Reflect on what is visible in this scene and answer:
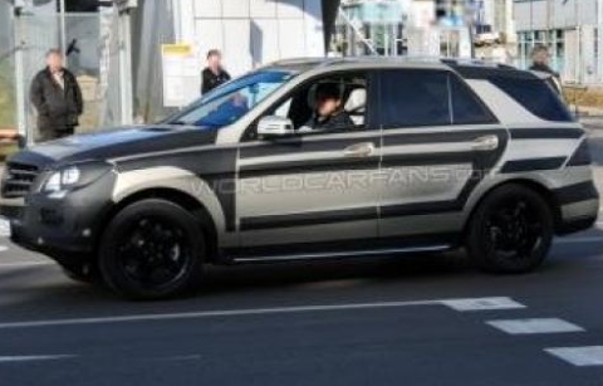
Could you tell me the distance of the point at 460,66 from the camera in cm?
1036

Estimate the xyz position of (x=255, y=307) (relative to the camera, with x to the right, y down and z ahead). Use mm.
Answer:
(-341, 852, 9057)

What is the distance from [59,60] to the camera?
621 inches

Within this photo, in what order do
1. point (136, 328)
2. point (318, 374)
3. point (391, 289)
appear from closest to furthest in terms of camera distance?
point (318, 374)
point (136, 328)
point (391, 289)

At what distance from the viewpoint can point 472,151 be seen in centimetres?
1004

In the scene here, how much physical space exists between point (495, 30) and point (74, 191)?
197 feet

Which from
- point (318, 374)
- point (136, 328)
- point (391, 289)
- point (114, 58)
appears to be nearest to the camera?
point (318, 374)

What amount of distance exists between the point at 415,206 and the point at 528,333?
211 cm

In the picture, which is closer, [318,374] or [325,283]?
[318,374]

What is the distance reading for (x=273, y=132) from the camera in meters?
9.24

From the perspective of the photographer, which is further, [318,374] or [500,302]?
[500,302]

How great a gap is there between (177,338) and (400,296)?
220 centimetres

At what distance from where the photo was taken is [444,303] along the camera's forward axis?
9.11 meters

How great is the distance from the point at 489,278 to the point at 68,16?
13.4 metres

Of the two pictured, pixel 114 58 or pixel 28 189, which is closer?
pixel 28 189

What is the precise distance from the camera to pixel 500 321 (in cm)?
845

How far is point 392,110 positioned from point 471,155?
0.77 m

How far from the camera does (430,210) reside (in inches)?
391

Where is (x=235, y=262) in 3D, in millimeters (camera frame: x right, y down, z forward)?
(-512, 537, 9454)

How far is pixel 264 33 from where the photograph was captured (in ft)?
78.0

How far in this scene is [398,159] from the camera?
32.1 feet

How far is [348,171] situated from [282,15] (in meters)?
14.7

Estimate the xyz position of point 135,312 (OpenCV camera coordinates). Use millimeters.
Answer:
(-1213, 871, 8900)
